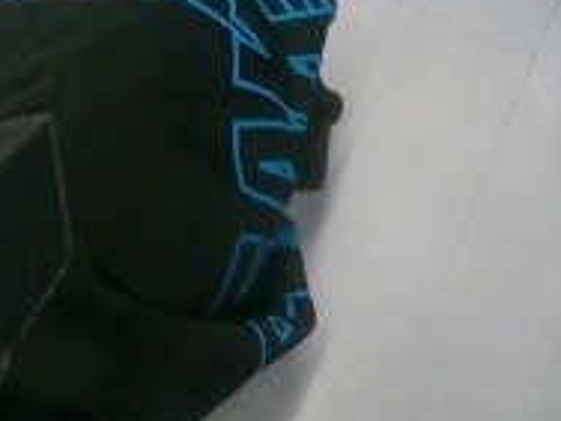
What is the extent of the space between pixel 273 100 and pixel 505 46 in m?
0.148

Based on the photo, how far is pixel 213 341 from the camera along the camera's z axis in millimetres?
150

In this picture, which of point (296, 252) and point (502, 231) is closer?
point (296, 252)

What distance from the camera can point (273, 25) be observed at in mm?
188

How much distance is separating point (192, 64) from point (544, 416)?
0.163 m

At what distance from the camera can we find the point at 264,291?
18.7 cm

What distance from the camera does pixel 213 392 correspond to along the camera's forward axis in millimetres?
156

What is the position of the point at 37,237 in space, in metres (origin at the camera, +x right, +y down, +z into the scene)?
(-0.031, 0.003, 0.088)

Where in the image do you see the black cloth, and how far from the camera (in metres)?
(159, 138), 0.154 metres

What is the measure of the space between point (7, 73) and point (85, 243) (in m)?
0.057

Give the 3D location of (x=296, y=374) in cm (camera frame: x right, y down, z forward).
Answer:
(0.6, 5.3, 21.2)

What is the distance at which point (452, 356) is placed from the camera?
0.721ft

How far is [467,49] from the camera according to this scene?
0.277 m

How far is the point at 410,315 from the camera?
225 mm

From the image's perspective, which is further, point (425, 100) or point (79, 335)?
point (425, 100)

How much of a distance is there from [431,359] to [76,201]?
0.439 feet

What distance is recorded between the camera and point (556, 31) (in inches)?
11.31

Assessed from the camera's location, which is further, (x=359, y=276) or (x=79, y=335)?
(x=359, y=276)
